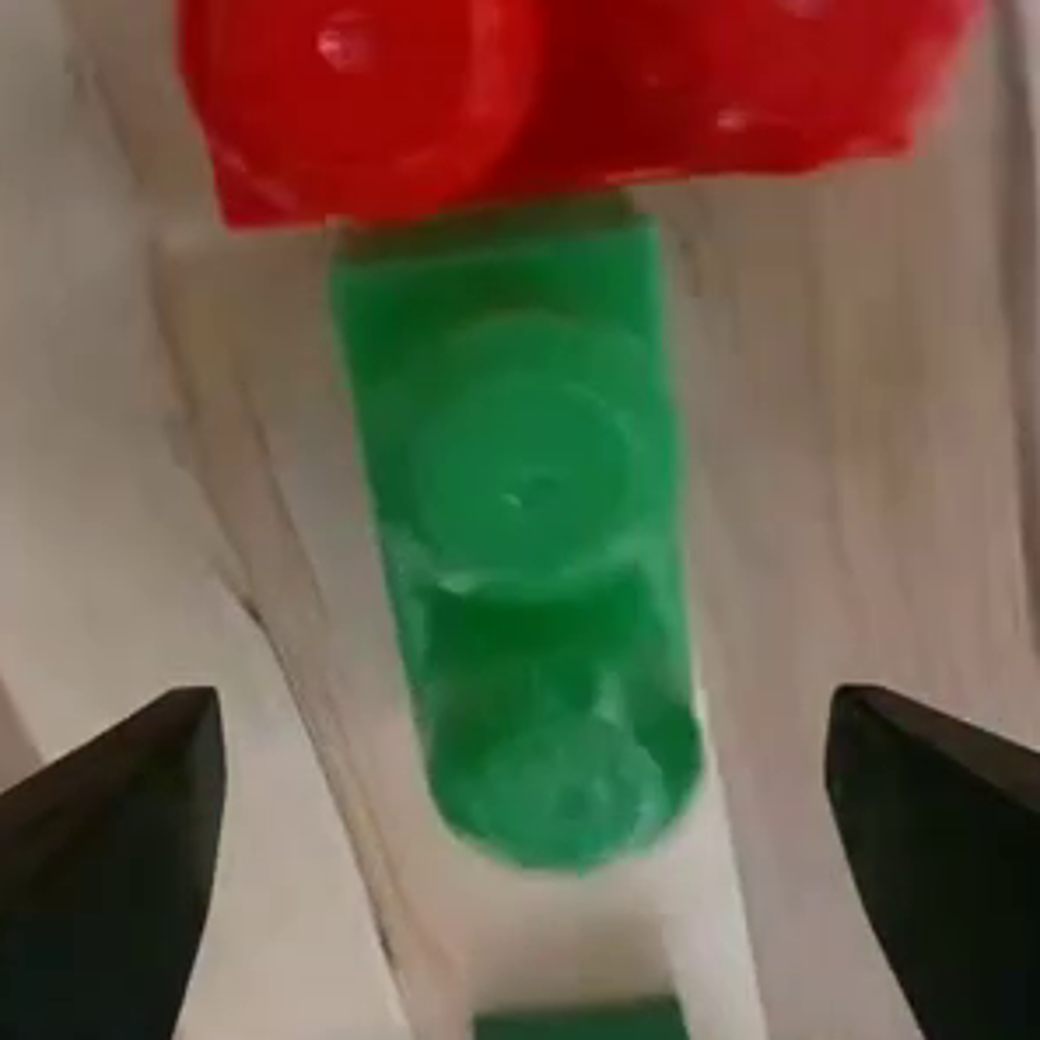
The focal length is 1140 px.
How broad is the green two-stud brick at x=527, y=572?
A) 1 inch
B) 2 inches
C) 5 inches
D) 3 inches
A
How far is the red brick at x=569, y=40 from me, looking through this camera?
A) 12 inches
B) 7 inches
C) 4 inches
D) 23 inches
C
